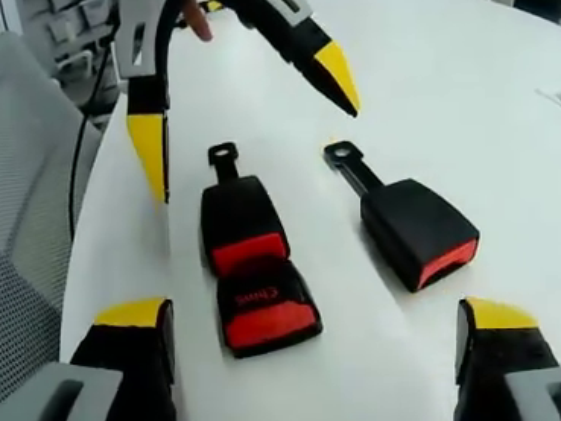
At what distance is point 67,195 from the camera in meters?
0.292

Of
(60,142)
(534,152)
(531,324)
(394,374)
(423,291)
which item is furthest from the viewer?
(60,142)

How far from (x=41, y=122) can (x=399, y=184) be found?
372mm

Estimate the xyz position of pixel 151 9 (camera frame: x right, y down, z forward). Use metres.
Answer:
(-0.078, -0.113, 0.150)

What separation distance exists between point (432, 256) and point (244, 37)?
620 mm

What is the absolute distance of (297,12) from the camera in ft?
0.550

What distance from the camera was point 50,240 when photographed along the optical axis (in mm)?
247

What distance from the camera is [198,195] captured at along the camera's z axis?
10.42 inches

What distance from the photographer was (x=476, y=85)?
343 millimetres

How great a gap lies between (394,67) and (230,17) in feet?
2.043

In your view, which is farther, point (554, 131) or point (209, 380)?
point (554, 131)

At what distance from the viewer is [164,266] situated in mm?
215

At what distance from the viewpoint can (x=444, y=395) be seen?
0.129 meters

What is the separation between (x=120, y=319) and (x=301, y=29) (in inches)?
6.98

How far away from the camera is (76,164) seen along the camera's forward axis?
0.310 meters

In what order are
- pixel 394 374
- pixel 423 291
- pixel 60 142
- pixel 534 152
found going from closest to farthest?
pixel 394 374 < pixel 423 291 < pixel 534 152 < pixel 60 142

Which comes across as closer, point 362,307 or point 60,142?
point 362,307

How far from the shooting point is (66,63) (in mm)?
1847

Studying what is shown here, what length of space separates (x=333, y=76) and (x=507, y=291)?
6.87 inches

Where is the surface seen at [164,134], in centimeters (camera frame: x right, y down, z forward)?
(-6.7, -4.2, 17.2)

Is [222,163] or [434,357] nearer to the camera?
[434,357]

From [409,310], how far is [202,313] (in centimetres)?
12.1

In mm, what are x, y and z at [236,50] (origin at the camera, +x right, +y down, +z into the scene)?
(-85, -291, 537)
